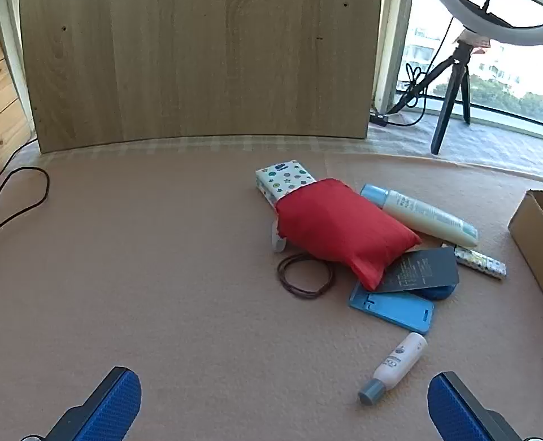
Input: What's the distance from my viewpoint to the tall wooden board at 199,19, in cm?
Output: 42.3cm, roughly.
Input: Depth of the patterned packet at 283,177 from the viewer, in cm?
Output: I'd say 39.1cm.
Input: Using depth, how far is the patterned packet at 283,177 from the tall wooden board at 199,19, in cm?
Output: Somewhere around 26.5cm.
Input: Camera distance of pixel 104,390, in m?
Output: It's about 0.083m away.
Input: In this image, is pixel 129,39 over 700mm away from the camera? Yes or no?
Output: No.
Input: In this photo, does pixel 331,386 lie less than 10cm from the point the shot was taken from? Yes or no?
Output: No.
